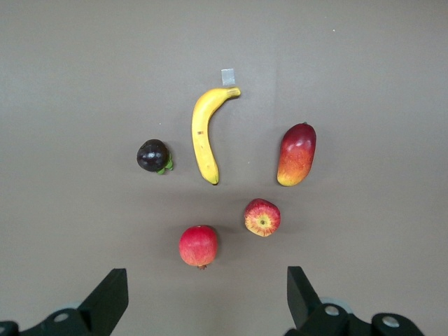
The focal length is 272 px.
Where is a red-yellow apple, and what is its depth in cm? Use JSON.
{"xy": [263, 218], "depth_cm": 49.7}
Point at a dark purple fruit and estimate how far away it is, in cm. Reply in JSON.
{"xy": [154, 155], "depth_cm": 49.5}
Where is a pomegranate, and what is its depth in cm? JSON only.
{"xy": [199, 245], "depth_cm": 51.2}
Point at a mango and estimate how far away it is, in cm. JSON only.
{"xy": [296, 154], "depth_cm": 48.3}
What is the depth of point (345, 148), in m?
0.53
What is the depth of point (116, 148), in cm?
55.2
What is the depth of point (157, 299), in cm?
60.2
